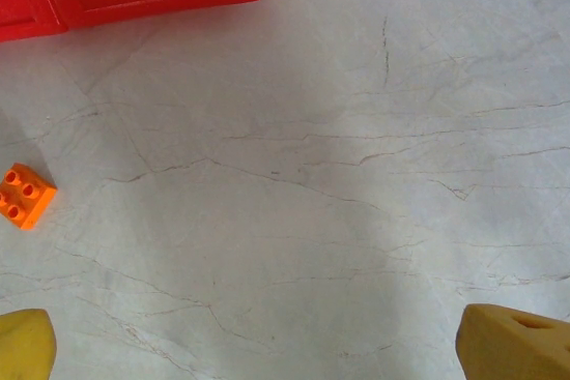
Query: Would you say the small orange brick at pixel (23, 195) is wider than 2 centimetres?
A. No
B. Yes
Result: B
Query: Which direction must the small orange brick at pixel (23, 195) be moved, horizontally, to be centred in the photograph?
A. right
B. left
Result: A
